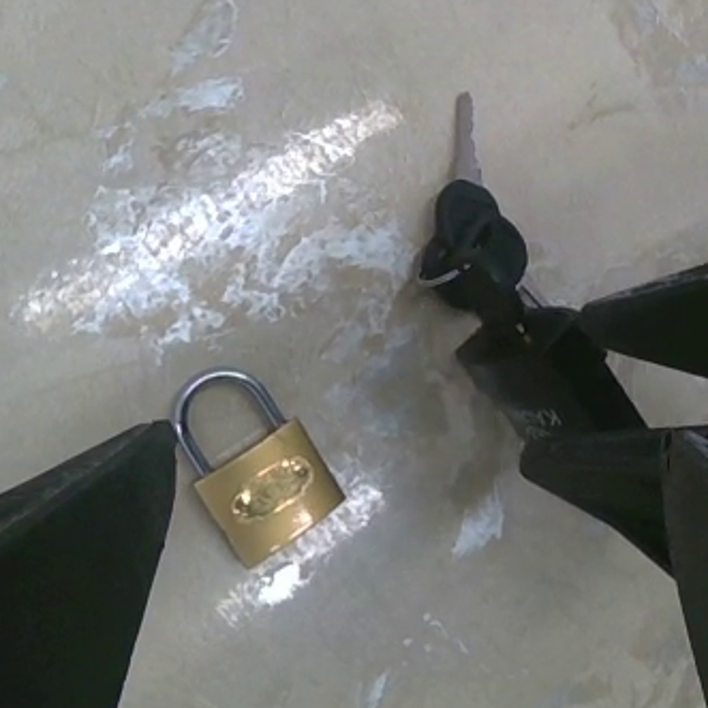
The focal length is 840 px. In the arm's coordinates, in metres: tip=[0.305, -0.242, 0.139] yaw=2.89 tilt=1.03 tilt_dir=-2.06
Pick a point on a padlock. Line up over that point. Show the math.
Padlock: at (264, 497)
Going straight down, the gripper lands at: (285, 437)
Error right in the image ≈ -0.007 m
Error up in the image ≈ -0.018 m
Image right, in the arm's axes = (cos(yaw), sin(yaw)) = (cos(2.89), sin(2.89)) = (-0.969, 0.249)
Image up, in the arm's axes = (-sin(yaw), cos(yaw)) = (-0.249, -0.969)
Move = error right * image right + error up * image up = -0.007 * (-0.969, 0.249) + (-0.018) * (-0.249, -0.969) = (0.011, 0.016) m
New position = tip + move = (0.305, -0.242) + (0.011, 0.016) = (0.316, -0.226) m
Distance to move = sqrt(0.011^2 + 0.016^2) = 0.019 m
Lined up before the move (within 0.02 m)? 0.019 < 0.02, so yes
